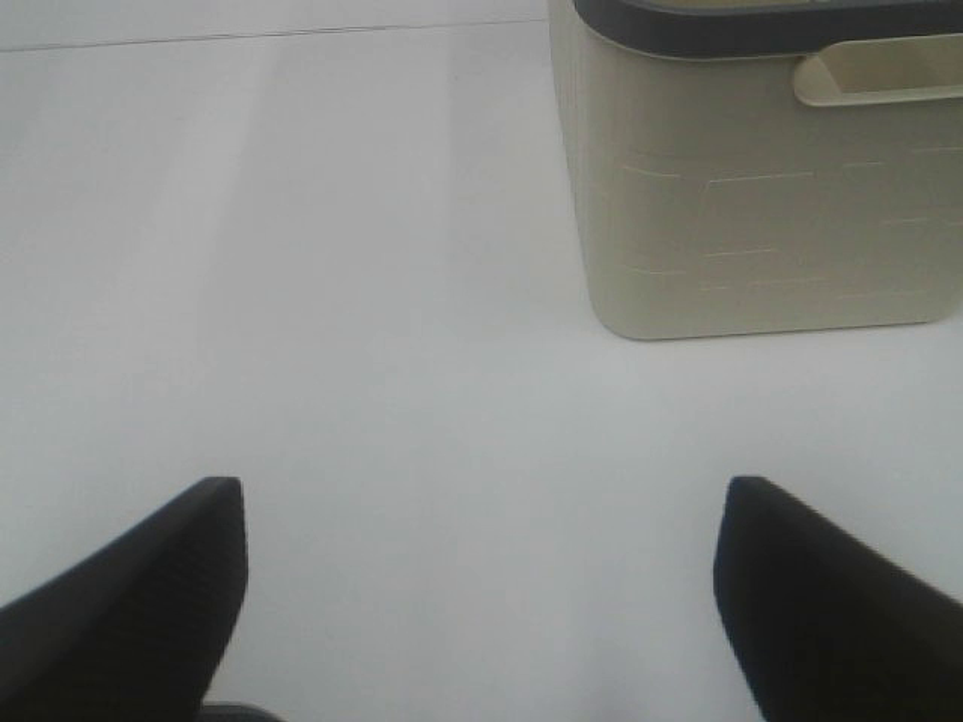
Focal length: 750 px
From the camera's viewpoint, is the beige bin at (753,197) to the left of the gripper?
=> No.
Hey, how would you shift the moulded handle at (888,71) so it ends up where the beige bin at (753,197) is? Use the camera's left/right, up/down and forward/back.
=> Left 4.2 cm, then down 4.4 cm, then forward 3.3 cm.
